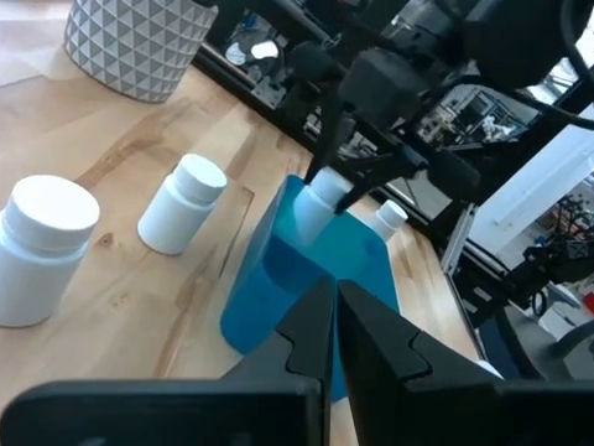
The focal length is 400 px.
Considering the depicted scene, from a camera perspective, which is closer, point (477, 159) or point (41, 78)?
point (41, 78)

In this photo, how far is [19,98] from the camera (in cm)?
34.7

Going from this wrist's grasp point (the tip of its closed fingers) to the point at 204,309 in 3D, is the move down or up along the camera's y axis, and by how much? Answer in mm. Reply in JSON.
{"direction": "down", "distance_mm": 45}

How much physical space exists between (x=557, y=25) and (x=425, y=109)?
0.097 meters

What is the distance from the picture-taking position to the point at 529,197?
3.479 metres

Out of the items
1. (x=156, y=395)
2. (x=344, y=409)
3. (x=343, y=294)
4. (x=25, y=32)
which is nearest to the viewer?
(x=156, y=395)

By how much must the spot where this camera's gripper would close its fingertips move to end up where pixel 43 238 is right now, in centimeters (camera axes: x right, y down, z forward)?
(-12.4, -1.3, 6.9)

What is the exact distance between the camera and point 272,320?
0.882 ft

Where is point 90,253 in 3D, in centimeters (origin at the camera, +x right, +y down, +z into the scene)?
(-14.0, 2.1, 27.2)

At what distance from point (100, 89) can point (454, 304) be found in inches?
23.61

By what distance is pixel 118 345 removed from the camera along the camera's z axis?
0.235 meters

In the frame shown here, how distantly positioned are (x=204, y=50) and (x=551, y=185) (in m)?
3.530

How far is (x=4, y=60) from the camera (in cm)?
37.4

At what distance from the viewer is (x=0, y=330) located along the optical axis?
202mm

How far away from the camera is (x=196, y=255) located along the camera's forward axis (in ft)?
1.114

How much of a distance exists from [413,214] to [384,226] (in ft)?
1.078

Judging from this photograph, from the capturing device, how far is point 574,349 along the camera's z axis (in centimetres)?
166.3

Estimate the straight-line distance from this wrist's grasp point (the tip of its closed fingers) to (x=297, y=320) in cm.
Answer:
3.2

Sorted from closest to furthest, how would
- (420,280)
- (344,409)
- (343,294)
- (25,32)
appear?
(343,294) < (344,409) < (25,32) < (420,280)

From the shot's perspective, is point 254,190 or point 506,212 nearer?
point 254,190

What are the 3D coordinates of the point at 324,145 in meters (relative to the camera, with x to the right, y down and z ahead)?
(0.024, -0.067, 0.348)

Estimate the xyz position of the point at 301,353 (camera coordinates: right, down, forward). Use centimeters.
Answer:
(0.1, 2.1, 6.5)

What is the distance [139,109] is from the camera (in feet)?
1.536

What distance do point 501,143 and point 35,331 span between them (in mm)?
785

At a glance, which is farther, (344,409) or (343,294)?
(344,409)

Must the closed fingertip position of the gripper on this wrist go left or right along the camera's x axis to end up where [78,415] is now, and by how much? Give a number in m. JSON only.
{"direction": "left", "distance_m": 0.030}

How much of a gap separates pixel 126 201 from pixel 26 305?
0.151 m
